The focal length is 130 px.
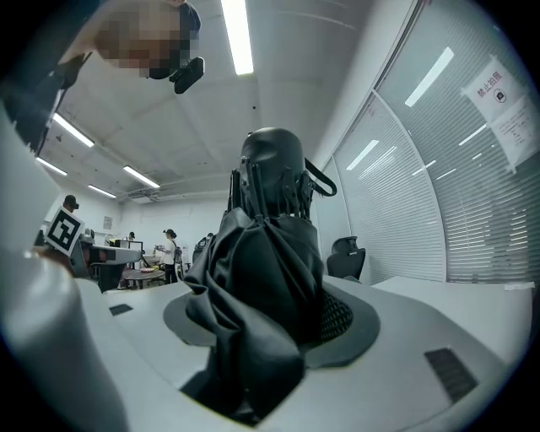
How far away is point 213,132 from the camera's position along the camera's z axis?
8.483 feet

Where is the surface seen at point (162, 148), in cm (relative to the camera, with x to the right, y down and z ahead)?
(-294.8, -173.9, 262.4)

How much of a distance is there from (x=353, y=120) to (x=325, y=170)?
102.3 centimetres

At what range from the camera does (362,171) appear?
1191 millimetres

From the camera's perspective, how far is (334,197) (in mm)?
1855

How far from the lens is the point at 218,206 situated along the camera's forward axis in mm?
4054

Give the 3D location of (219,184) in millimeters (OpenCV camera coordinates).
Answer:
(-1628, -909, 3831)

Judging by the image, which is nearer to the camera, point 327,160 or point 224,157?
point 327,160

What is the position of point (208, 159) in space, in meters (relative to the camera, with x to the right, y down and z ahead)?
(-1.917, -1.634, 3.535)

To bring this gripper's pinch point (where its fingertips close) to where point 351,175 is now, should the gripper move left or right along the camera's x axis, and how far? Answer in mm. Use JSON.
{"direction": "right", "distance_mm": 994}

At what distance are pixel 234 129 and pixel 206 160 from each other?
1.520m

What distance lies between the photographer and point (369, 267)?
1136 millimetres

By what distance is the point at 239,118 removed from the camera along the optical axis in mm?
2341

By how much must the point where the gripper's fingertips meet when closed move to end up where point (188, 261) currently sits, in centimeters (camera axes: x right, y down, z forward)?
(-266.1, 152.8, 345.4)

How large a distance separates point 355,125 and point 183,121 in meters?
3.169

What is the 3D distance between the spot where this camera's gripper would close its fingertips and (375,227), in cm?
143.8

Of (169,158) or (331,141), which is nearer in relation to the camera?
(331,141)

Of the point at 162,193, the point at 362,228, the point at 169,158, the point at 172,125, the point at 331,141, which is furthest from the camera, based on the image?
the point at 162,193

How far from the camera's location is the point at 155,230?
3.724 meters

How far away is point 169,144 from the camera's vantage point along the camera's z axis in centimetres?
257.8

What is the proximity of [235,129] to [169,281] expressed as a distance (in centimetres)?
459.5

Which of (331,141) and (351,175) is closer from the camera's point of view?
(351,175)

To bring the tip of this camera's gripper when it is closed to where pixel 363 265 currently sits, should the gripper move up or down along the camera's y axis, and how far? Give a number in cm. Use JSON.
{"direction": "down", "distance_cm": 52.5}

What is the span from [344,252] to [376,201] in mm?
596

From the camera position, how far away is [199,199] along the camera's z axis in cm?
405.3

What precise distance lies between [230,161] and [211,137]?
108.0cm

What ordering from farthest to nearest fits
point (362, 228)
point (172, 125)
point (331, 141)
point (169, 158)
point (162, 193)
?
1. point (162, 193)
2. point (169, 158)
3. point (172, 125)
4. point (331, 141)
5. point (362, 228)
